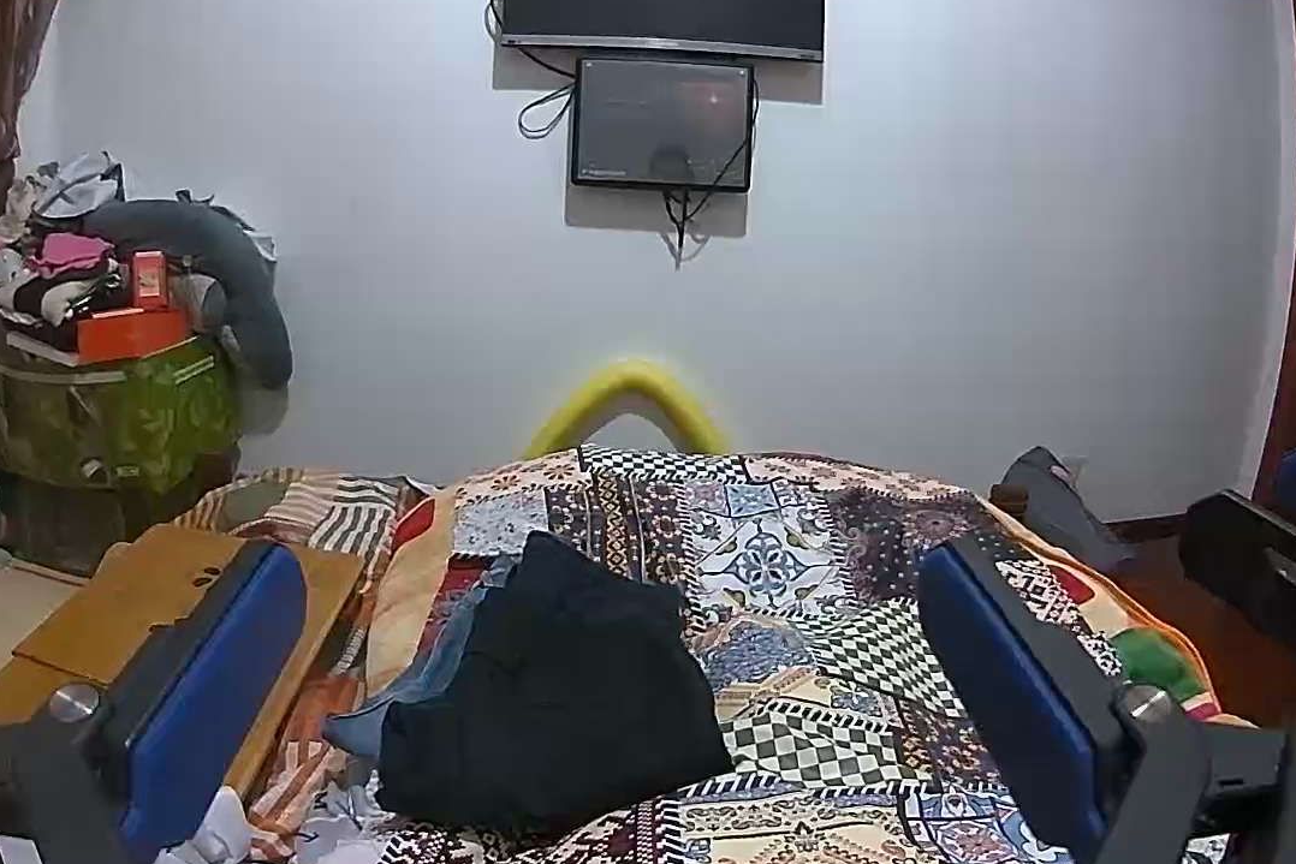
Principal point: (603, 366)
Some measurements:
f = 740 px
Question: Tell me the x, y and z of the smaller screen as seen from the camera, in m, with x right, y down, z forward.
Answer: (0.116, -0.468, 1.585)

